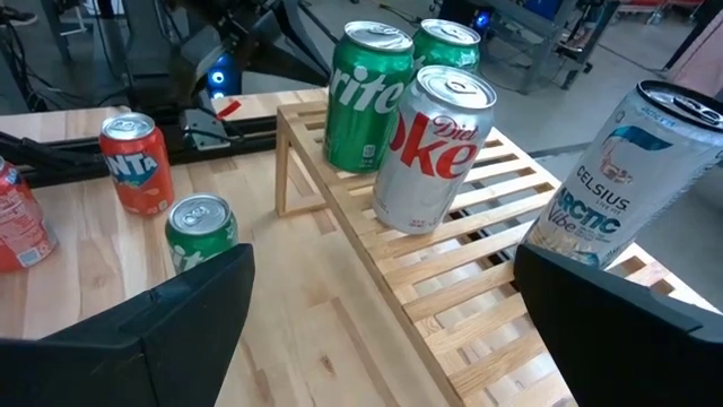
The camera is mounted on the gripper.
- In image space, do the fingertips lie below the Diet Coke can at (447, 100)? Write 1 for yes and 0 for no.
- 1.
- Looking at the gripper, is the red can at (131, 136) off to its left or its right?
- Left.
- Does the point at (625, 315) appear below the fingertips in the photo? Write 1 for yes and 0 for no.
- 1.
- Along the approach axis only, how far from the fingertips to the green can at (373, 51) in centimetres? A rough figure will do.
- 20 cm.
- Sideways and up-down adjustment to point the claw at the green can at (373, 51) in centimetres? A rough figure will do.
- 0 cm to the left; 6 cm up.
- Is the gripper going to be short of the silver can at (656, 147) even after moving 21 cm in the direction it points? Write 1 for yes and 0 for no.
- 0
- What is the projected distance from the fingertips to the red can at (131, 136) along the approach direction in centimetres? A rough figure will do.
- 31 cm.
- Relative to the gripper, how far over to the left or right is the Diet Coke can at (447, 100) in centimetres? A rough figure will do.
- 4 cm to the right.
